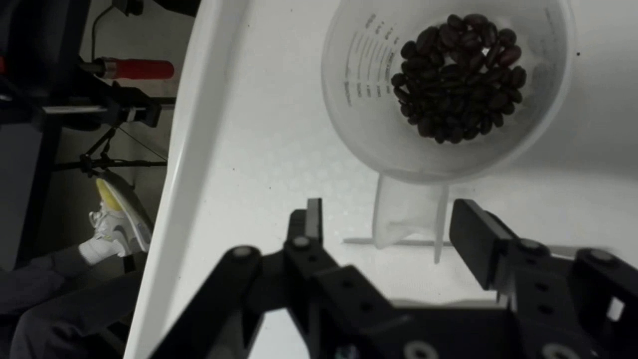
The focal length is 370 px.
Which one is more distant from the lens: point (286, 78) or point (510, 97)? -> Of point (286, 78) and point (510, 97), the more remote from the camera is point (286, 78).
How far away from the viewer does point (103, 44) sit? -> The z-distance from the camera to point (103, 44) is 149.2 centimeters.
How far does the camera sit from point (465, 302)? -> From the viewpoint of this photo, point (465, 302) is 22.5 centimeters away.
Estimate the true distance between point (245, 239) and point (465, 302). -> As the crow flies, point (245, 239) to point (465, 302) is 17.0 centimeters.
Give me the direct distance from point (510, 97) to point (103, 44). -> The estimated distance from point (103, 44) to point (510, 97) is 170.7 centimeters.
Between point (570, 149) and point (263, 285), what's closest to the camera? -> Checking point (570, 149) against point (263, 285), the one with less depth is point (263, 285).
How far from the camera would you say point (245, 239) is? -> From the look of it, point (245, 239) is 29.9 centimeters from the camera.
